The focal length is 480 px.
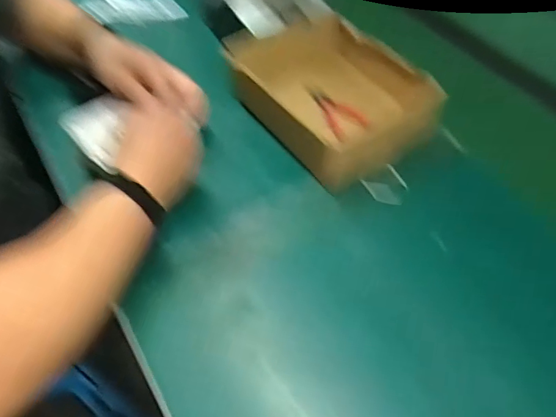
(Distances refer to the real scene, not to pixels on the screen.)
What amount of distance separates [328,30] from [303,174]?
0.732 ft

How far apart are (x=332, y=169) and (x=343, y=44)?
0.204 metres

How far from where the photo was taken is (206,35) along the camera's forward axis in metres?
0.764

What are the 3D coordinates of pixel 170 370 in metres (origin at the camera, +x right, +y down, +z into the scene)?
(-0.106, 0.161, 0.480)

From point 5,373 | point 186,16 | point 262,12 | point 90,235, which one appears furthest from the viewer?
point 186,16

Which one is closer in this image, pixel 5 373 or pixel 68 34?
pixel 5 373

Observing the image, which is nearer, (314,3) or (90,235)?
(90,235)

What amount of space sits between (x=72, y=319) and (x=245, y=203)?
0.226 metres

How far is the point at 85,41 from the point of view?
22.59 inches

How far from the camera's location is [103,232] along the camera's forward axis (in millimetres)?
393

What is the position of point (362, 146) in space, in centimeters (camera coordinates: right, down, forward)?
(9.5, -6.9, 54.2)

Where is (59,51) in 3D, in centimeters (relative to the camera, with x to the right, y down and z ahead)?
(-28.5, -20.5, 63.1)

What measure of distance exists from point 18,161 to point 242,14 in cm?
37.0

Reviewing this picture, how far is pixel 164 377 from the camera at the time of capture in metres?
0.477

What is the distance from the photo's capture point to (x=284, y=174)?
0.562 metres

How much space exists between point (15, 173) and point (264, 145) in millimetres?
353

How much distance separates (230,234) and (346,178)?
5.72 inches

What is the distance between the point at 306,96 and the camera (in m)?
0.642

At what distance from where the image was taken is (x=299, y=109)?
634 millimetres

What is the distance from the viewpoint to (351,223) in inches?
21.64

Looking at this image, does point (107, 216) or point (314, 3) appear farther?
point (314, 3)

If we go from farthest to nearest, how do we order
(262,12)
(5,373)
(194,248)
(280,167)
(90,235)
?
(262,12)
(280,167)
(194,248)
(90,235)
(5,373)

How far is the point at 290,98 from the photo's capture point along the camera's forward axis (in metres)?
0.639
